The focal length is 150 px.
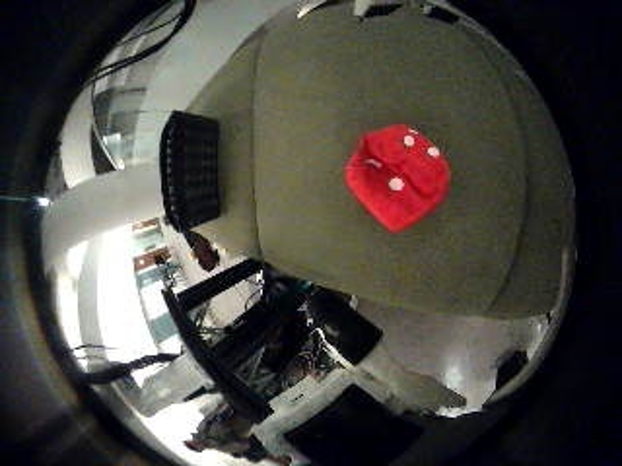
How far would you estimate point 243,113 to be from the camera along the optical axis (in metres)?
0.291

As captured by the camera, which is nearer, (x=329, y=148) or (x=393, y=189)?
(x=393, y=189)

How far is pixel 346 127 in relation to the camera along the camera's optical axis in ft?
0.638

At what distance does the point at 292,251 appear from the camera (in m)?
0.327

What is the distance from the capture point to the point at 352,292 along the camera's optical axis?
0.904 ft

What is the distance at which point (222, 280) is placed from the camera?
0.422 metres

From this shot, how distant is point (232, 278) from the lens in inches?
17.72

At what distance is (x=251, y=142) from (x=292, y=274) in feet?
1.118

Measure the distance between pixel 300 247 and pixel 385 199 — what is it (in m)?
0.210

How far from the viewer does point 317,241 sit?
0.282 metres

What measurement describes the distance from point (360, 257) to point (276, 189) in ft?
0.706

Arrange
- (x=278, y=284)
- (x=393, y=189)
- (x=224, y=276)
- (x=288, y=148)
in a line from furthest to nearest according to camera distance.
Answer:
(x=278, y=284) → (x=224, y=276) → (x=288, y=148) → (x=393, y=189)

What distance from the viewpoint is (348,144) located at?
0.663ft

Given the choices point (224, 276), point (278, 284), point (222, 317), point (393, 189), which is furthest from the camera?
point (222, 317)

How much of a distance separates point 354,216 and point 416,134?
14.8 cm

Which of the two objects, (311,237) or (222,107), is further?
(222,107)

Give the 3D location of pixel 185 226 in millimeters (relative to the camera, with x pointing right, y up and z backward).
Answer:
(-352, 7, -332)

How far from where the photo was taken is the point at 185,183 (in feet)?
0.998

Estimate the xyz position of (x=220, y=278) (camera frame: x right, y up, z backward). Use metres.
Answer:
(-0.297, -0.167, -0.423)

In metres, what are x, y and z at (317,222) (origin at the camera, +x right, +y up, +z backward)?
(0.015, 0.012, -0.270)

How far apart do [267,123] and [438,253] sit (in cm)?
40.6

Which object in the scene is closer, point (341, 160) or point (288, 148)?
point (341, 160)

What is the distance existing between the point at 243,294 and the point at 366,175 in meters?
1.853
